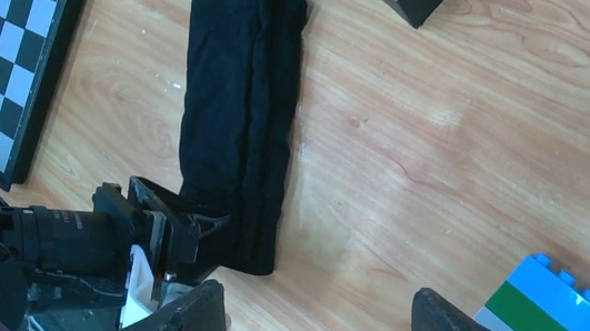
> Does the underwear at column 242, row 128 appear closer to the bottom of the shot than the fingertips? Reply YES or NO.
NO
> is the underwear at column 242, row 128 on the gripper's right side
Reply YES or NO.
NO
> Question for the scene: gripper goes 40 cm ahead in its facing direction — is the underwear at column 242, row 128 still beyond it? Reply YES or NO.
NO
